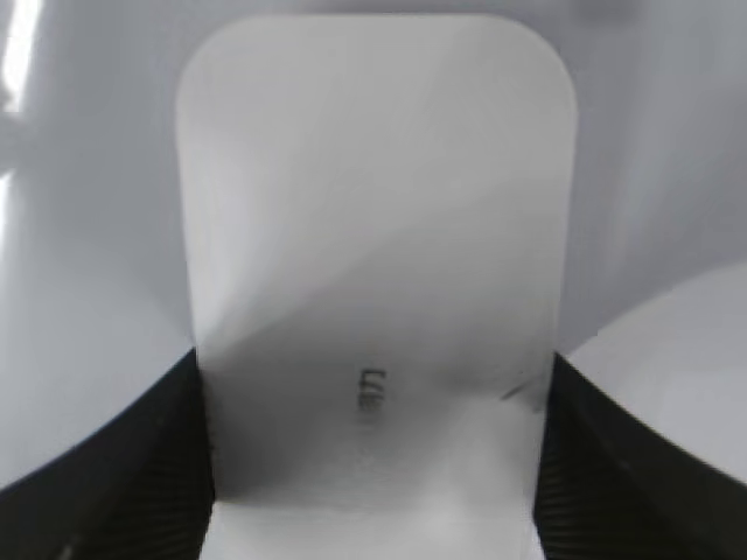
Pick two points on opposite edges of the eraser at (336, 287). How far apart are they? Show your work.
True span ~ 6.1 cm
Edge pixels: (190, 287), (560, 287)
Span in pixels = 560 - 190 = 370 px
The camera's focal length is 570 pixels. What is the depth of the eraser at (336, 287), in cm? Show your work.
Distance from the camera = focal length * true span / span in pixels = 570 * 6.1 / 370 = 9.4 cm
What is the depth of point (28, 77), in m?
0.107
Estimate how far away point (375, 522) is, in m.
0.106
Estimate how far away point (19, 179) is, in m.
0.115
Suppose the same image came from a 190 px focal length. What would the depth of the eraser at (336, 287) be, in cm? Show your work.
Distance from the camera = focal length * true span / span in pixels = 190 * 6.1 / 370 = 3.1 cm
